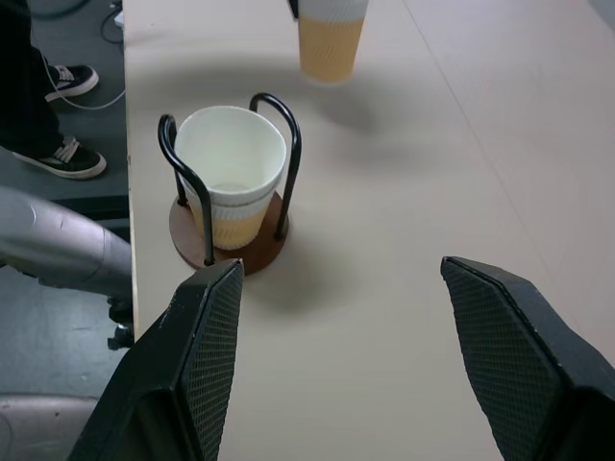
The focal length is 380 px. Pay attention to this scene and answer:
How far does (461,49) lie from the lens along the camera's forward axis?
0.547m

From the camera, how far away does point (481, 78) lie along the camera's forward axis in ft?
1.710

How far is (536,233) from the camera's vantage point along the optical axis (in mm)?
410

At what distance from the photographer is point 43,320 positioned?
3.149 ft

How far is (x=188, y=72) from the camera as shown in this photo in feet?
1.379

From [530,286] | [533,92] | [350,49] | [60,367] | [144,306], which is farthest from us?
[60,367]

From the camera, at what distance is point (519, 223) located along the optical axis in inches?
16.21

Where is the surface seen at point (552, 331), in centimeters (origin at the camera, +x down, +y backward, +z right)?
(1.8, -6.6, 4.4)

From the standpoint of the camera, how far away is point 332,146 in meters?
0.404

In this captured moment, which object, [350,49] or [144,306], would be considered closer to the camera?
[144,306]

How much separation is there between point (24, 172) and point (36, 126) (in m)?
0.184

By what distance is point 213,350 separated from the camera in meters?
0.075

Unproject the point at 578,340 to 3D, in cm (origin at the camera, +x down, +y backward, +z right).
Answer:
(1.9, -6.5, 4.8)

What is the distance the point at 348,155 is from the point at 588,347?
354 millimetres

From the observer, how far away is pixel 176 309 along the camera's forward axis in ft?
0.243

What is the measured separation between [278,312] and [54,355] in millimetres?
891

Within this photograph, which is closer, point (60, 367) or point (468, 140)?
point (468, 140)

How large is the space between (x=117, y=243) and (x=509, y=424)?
574 millimetres

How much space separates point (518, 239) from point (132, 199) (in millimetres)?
389

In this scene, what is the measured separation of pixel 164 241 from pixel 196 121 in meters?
0.116

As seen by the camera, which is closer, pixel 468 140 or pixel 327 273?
pixel 327 273

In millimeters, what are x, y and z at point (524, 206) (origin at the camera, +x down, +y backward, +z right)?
(-28, -424, 250)

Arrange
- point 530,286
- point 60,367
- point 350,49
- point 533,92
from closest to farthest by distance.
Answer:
point 530,286 < point 350,49 < point 533,92 < point 60,367
